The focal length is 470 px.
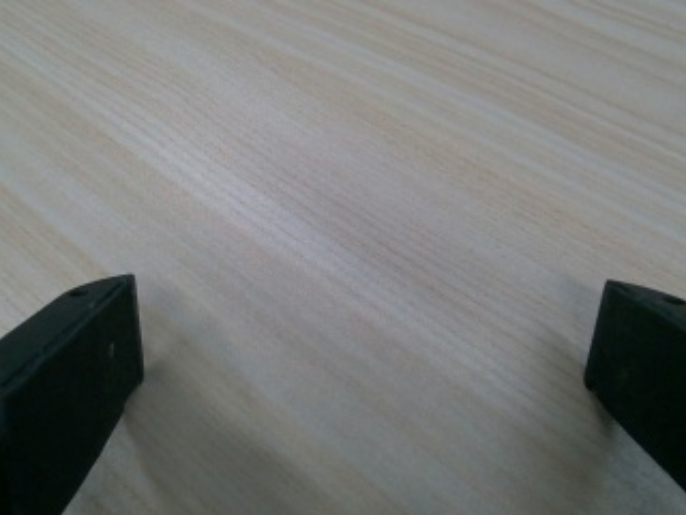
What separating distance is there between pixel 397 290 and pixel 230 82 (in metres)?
0.078

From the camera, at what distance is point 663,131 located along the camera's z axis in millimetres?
132

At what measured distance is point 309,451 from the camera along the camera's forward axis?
0.089 meters

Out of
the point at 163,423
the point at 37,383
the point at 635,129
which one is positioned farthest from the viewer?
the point at 635,129

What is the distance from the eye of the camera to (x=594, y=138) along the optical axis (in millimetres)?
130

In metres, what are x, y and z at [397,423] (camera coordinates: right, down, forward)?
(0.011, 0.033, 0.093)

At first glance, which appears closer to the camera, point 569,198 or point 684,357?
point 684,357

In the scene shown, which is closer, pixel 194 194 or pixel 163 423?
pixel 163 423

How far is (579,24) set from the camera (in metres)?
0.152

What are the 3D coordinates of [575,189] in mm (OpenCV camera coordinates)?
(59, -17, 122)

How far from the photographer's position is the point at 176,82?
0.433 feet

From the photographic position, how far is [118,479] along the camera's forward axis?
8.5 cm

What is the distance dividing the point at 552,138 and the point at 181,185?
9.9 cm

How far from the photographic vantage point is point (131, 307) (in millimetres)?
76

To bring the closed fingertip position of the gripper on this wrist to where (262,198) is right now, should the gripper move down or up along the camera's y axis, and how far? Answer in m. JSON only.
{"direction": "up", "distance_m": 0.021}

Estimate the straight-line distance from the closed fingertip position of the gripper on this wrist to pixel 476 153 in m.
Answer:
0.049

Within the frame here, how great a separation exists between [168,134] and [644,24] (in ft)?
0.497

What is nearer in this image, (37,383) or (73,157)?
(37,383)

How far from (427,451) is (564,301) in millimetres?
46

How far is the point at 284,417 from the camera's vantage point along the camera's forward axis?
0.092 meters

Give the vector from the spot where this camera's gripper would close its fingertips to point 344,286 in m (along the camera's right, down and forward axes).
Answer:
(-0.002, 0.000, -0.007)

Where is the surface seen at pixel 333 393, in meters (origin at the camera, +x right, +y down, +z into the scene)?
(-0.002, 0.028, 0.095)

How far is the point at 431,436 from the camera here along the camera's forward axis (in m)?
0.092

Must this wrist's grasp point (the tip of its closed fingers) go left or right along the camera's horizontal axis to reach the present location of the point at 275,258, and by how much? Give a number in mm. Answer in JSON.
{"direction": "left", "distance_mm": 18}

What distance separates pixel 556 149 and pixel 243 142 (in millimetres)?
84

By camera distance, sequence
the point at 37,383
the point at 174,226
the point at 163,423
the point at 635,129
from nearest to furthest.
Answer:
the point at 37,383, the point at 163,423, the point at 174,226, the point at 635,129
